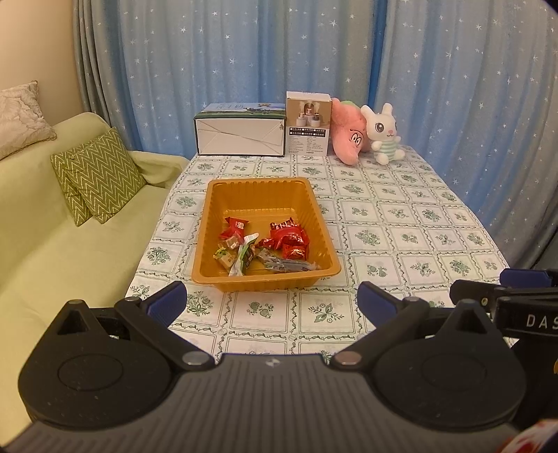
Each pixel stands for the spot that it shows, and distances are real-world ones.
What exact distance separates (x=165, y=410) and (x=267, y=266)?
0.384m

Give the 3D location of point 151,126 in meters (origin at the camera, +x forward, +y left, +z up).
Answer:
(1.270, 0.667, 0.523)

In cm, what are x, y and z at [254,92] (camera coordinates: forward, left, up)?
(102.6, 7.7, 55.3)

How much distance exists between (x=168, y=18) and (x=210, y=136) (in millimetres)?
750

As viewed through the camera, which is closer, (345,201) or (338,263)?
(338,263)

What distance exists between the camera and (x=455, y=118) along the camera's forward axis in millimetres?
823

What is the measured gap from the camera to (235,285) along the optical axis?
38.4 centimetres

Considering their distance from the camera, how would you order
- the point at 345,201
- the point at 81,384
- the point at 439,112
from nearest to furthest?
the point at 81,384, the point at 345,201, the point at 439,112

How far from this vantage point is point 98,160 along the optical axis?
3.403ft

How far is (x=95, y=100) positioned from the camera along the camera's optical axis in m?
1.194

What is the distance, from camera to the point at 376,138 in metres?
0.737

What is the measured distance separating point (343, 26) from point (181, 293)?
3.293 ft

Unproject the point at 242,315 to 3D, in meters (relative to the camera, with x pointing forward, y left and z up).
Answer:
(0.378, 0.045, -0.145)

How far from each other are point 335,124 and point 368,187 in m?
0.245

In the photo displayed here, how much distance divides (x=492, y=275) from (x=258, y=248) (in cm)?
52.2

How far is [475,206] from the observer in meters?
1.022

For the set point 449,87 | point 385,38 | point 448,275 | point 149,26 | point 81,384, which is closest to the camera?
point 81,384

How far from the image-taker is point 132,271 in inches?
34.44

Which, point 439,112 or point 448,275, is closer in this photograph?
point 448,275

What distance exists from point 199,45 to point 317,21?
0.522 m

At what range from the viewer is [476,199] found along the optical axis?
0.993m

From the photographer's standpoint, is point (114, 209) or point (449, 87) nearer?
point (449, 87)

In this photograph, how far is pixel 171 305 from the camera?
112 mm
